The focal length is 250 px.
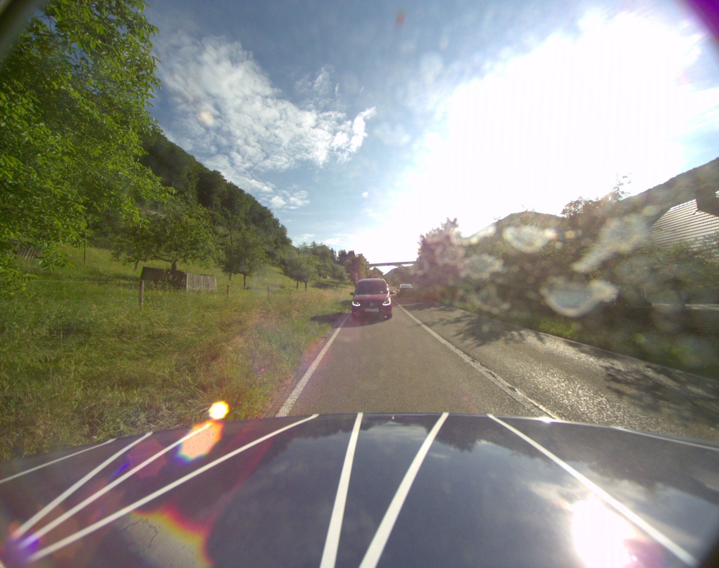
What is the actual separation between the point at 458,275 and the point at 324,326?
18.6 m

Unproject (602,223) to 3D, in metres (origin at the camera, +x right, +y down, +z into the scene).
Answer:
(13.33, -3.48, 13.92)

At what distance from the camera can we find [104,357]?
4.24 m

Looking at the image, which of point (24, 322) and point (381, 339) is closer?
point (24, 322)

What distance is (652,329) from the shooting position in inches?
299

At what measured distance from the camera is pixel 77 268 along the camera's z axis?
14323 mm

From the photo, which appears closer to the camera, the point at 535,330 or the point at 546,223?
the point at 535,330

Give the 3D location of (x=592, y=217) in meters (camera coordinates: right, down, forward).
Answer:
(12.34, -3.71, 13.48)

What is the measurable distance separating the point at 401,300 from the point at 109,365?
20.2 metres

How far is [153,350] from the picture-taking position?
5130 mm

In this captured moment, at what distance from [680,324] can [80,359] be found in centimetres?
1295

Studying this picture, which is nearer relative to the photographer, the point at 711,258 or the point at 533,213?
the point at 711,258

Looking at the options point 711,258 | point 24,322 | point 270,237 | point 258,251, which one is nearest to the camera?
point 24,322

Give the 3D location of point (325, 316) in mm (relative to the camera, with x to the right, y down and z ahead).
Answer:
(-1710, 1440, 12217)

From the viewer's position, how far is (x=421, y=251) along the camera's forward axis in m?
29.9

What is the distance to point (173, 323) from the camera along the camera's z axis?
6.29 meters

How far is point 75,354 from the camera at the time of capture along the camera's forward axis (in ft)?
14.2

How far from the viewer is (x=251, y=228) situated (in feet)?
69.4

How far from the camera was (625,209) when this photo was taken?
1357cm

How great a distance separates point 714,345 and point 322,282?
55299 millimetres

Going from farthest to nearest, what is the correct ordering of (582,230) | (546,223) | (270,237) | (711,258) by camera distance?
(270,237) > (546,223) > (582,230) > (711,258)

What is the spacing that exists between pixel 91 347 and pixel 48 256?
2.73m

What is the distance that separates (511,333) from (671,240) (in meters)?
20.4
